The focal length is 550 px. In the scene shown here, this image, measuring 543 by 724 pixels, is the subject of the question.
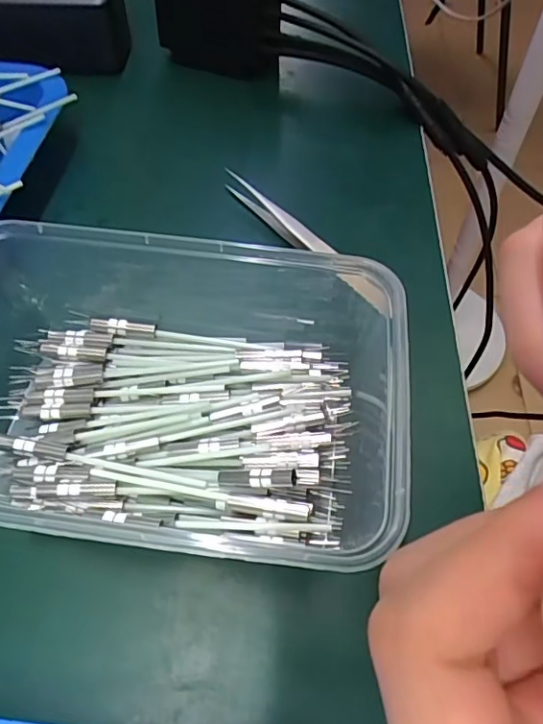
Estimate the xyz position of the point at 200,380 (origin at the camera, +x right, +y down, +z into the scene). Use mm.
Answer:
(-30, 8, 226)

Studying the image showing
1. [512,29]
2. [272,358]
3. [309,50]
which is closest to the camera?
[272,358]

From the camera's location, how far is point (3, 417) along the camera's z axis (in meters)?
0.221

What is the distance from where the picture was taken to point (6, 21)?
362 mm

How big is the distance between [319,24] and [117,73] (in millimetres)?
153

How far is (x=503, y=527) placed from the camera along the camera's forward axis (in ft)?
0.271

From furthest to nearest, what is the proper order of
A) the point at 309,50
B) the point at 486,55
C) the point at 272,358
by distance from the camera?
the point at 486,55 → the point at 309,50 → the point at 272,358

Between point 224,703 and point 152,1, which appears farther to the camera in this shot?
point 152,1

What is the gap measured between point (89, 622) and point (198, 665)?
40mm

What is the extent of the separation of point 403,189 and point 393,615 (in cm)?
29.2

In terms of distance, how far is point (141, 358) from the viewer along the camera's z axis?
23.2 centimetres

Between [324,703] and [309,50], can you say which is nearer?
[324,703]

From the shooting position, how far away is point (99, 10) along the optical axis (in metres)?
0.354

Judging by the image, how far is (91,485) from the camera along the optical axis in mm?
198

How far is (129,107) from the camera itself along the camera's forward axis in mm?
380

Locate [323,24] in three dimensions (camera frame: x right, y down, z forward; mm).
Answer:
(33, -213, 341)

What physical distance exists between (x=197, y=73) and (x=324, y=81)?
0.096 metres

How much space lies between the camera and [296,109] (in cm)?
38.0

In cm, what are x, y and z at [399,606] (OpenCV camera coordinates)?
(2.0, 3.8, 8.6)

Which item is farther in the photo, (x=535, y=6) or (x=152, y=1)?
(x=535, y=6)

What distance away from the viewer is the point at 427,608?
3.28 inches

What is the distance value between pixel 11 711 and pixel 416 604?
0.525 ft

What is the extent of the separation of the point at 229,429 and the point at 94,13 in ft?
1.026
